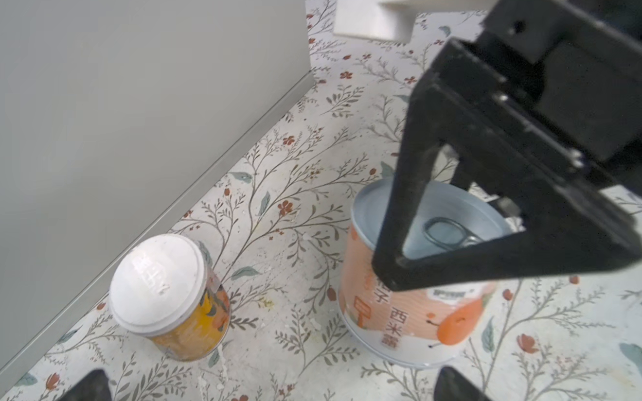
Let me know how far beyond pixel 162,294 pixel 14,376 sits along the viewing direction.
about 1.4 inches

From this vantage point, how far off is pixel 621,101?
about 3.4 inches

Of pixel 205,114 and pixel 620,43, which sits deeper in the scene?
pixel 205,114

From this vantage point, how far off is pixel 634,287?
about 10.4 inches

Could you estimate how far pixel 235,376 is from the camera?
about 9.3 inches

